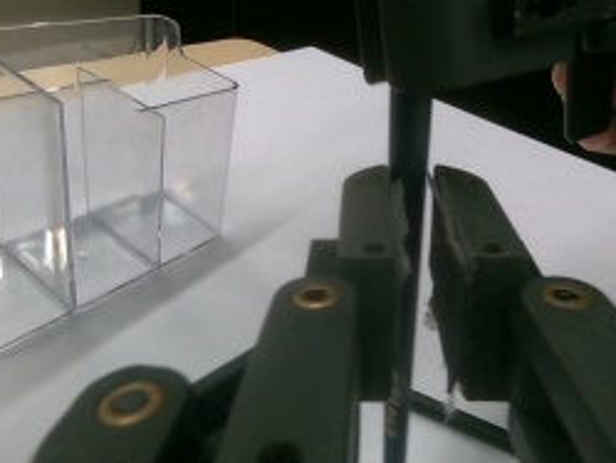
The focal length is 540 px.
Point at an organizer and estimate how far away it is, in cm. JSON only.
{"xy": [35, 134], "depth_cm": 17.2}
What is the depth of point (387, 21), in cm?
8.9
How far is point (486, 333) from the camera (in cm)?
6.5
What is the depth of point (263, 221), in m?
0.304
